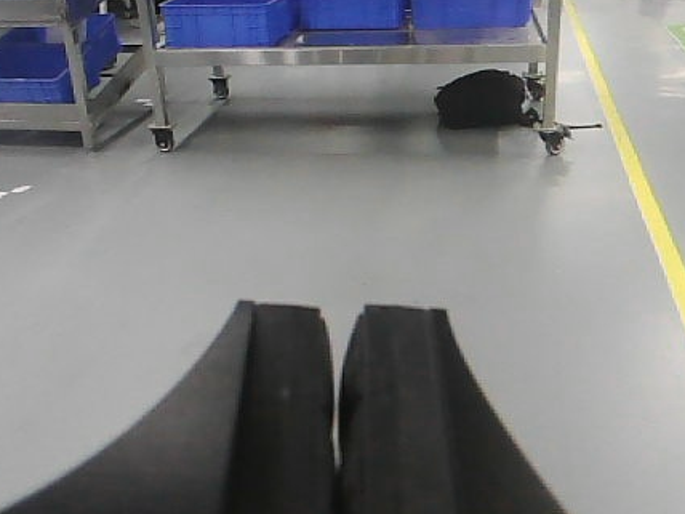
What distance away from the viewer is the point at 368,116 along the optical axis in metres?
3.067

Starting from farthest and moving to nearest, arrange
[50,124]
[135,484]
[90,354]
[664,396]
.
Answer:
[50,124] → [90,354] → [664,396] → [135,484]

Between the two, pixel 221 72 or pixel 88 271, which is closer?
pixel 88 271

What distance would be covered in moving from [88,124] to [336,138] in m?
0.897

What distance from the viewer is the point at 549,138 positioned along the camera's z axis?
2603 mm

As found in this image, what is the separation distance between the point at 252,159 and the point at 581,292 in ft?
4.154

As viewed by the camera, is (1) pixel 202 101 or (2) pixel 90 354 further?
(1) pixel 202 101

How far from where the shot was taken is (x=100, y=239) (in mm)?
2207

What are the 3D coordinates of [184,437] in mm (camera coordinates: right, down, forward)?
(-16, 18, 83)

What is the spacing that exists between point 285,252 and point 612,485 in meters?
1.025

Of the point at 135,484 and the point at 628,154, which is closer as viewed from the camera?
the point at 135,484

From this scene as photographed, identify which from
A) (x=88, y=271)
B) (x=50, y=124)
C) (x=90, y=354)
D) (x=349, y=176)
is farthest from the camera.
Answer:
(x=50, y=124)

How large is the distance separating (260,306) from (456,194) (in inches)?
91.21

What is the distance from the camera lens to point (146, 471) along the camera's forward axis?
7.7 cm

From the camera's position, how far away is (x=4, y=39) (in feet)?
9.958

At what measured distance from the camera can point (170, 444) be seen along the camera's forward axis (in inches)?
3.21

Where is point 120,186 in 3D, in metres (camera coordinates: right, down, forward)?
(-0.719, -0.228, 2.538)

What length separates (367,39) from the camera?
8.909ft

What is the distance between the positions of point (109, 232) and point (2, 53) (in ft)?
4.162

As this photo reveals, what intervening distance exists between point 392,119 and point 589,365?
5.315 feet

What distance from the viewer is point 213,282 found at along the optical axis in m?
1.972

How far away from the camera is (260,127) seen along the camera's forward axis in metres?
2.995

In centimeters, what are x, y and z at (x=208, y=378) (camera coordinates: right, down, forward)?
(-1.6, 1.4, 9.4)
